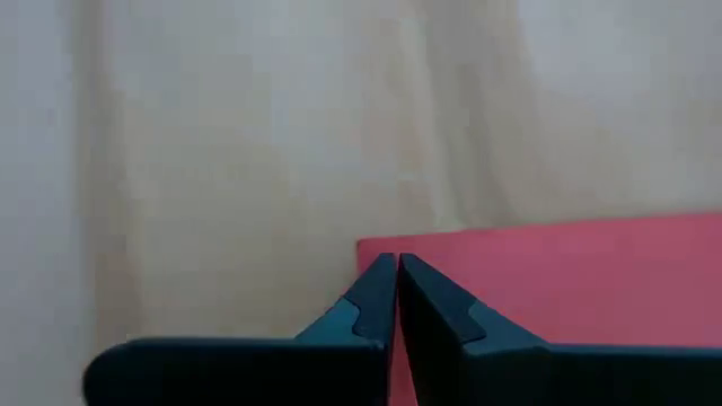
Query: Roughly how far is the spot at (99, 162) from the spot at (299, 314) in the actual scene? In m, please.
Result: 0.073
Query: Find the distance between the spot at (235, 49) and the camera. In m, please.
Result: 0.114
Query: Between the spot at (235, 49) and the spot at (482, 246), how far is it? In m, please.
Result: 0.100
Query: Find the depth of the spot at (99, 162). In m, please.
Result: 0.105
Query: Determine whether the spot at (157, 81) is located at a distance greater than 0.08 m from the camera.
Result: yes
